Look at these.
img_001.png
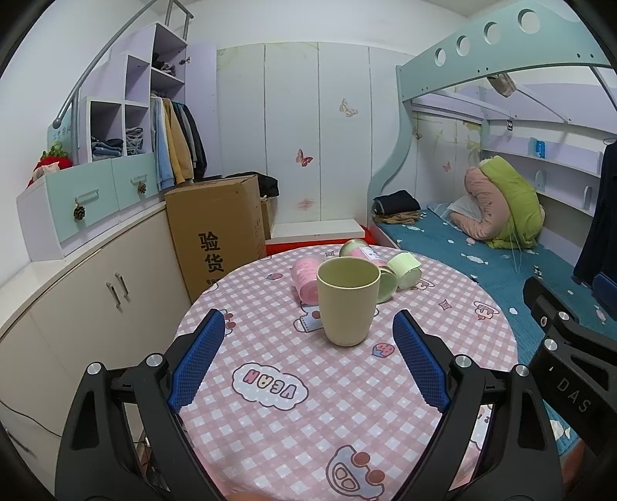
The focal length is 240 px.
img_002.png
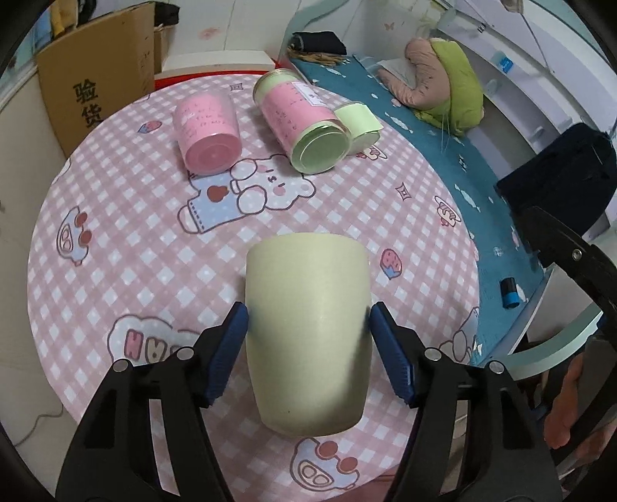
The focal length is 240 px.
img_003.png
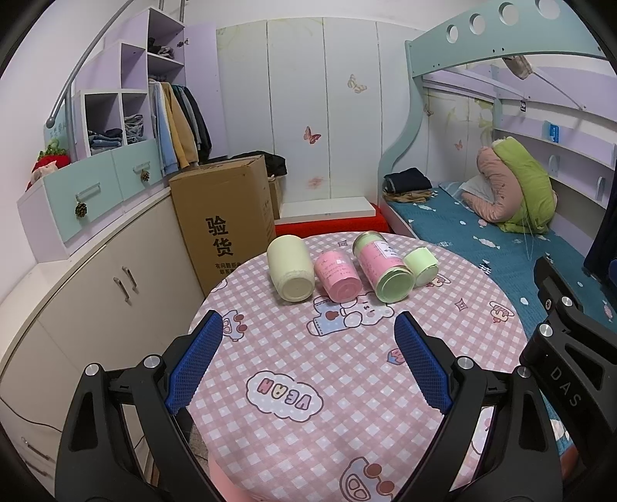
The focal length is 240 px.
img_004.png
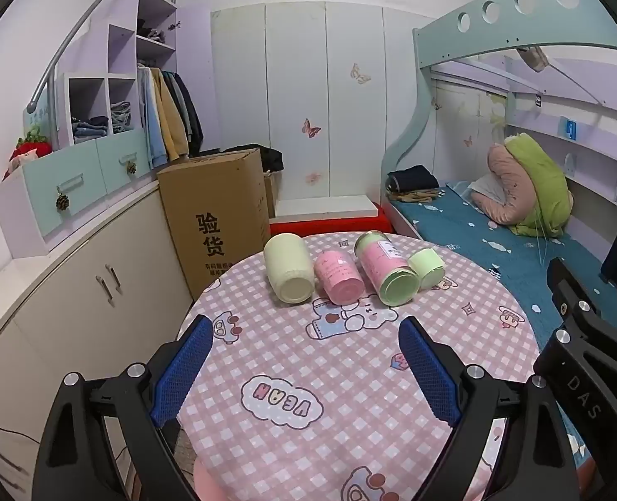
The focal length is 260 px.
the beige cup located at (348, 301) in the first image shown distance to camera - 25.8 cm
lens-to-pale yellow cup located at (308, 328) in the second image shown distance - 9.8 cm
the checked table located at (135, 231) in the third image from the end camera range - 16.5 cm
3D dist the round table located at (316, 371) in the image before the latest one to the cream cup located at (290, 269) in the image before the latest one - 15.9 cm
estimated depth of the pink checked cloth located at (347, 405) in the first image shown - 21.7 cm
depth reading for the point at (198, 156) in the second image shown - 18.1 cm
